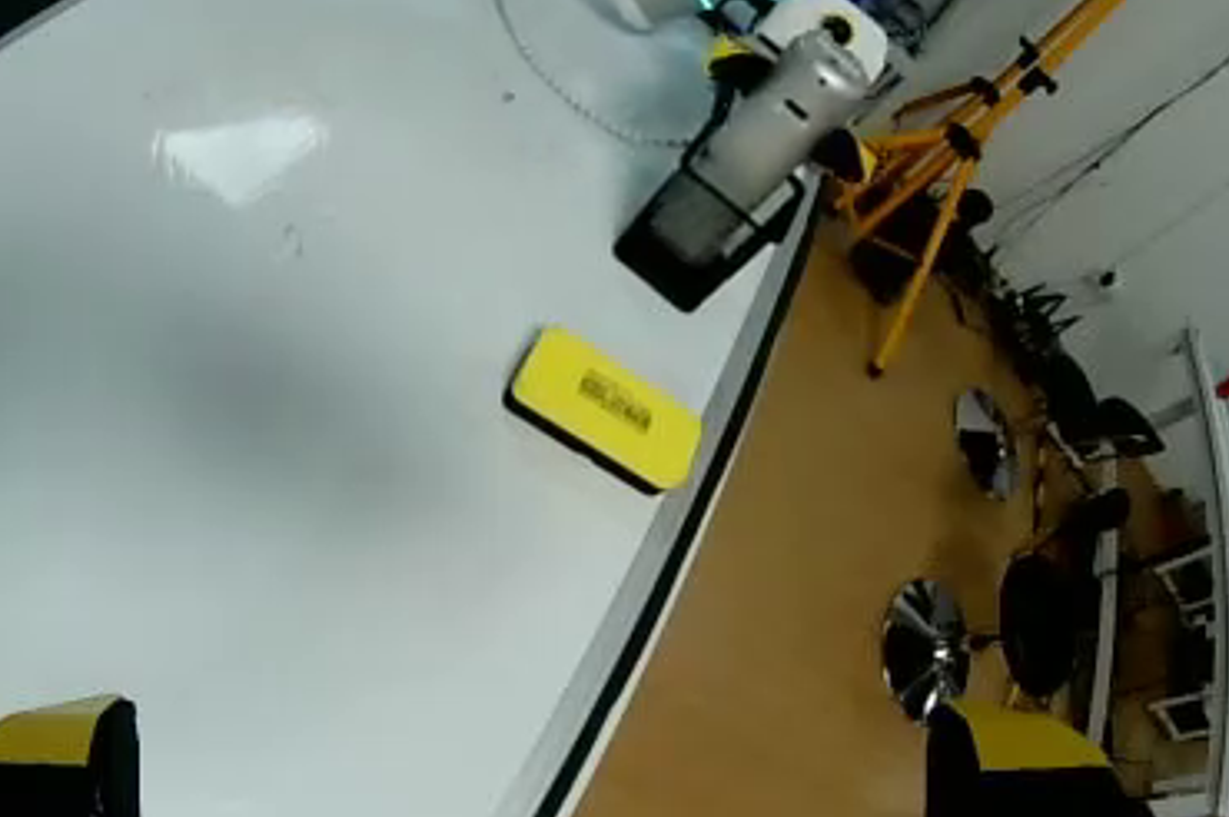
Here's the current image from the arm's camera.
Tip to tip, the yellow eraser measures about 11 cm.
Judging by eye, the yellow eraser is 38 cm from the camera.
